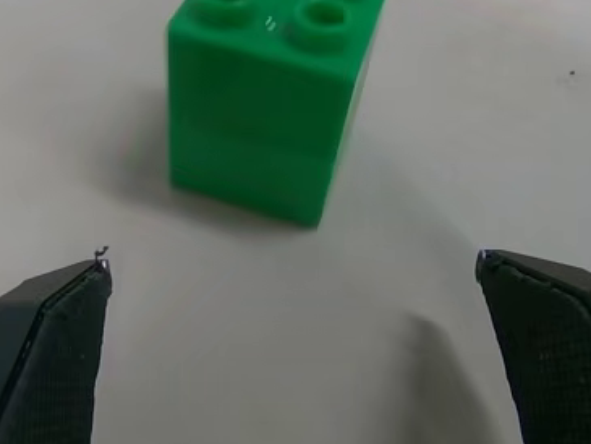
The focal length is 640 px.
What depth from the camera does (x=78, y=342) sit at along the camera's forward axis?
3.26 inches

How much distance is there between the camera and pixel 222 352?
0.343 ft

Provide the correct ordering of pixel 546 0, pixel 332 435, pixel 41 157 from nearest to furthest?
1. pixel 332 435
2. pixel 41 157
3. pixel 546 0

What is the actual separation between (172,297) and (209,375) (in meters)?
0.016

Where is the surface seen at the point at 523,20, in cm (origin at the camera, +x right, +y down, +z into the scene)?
(6.3, -5.6, 18.4)

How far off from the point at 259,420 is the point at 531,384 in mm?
39

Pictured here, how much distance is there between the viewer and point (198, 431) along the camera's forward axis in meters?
0.094

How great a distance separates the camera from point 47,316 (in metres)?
0.071

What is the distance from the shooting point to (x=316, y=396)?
0.101 m

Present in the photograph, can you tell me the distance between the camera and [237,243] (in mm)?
119

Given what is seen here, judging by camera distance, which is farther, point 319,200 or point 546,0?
point 546,0

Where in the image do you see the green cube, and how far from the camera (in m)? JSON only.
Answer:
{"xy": [277, 72], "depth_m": 0.100}

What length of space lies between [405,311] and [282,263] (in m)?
0.024

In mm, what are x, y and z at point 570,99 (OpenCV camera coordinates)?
(66, -29, 160)

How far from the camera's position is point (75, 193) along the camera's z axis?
4.78 inches

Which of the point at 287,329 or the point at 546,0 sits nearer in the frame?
the point at 287,329

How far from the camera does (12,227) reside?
0.374 ft

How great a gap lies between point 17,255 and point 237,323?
0.041 meters
